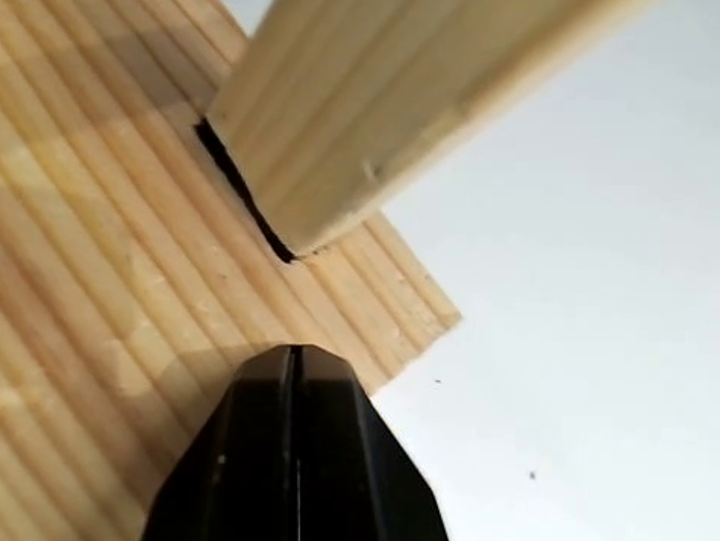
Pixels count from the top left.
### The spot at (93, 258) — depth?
From the viewpoint of this photo, the spot at (93, 258) is 92 mm away.

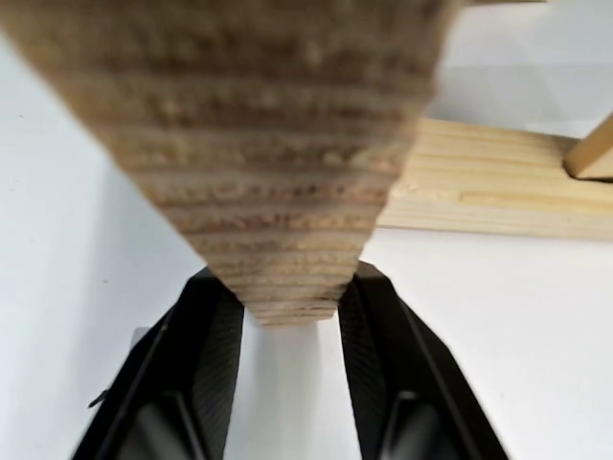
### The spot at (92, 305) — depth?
From the viewpoint of this photo, the spot at (92, 305) is 99 mm away.

